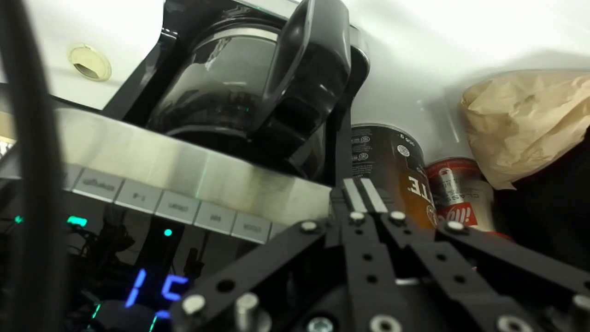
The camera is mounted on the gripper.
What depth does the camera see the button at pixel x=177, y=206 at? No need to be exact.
15 centimetres
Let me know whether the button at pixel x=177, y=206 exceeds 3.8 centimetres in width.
no
